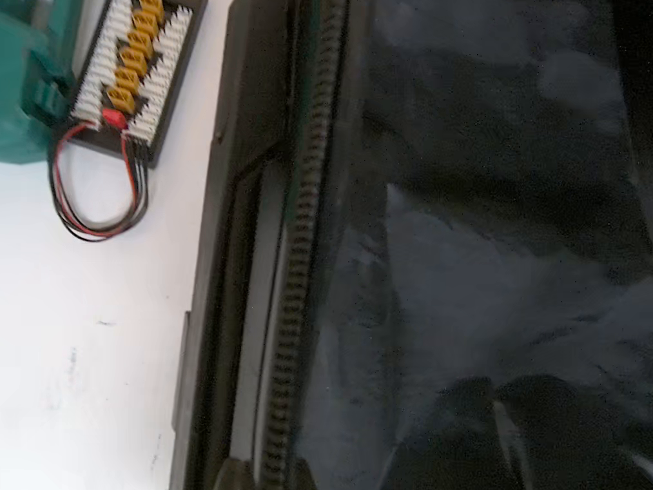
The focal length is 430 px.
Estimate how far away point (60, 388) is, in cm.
29.3
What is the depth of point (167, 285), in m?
0.31
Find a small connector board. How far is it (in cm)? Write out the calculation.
Location: (154, 5)
Opposite edges: (92, 44), (182, 74)
Size in pixels = sqrt((182 - 92)**2 + (74 - 44)**2) = 95 px
Actual size ~ 6.6 cm
Distance from the camera = focal length * actual size / size in pixels = 430 * 6.6 / 95 = 29.9 cm
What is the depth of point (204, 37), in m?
0.33
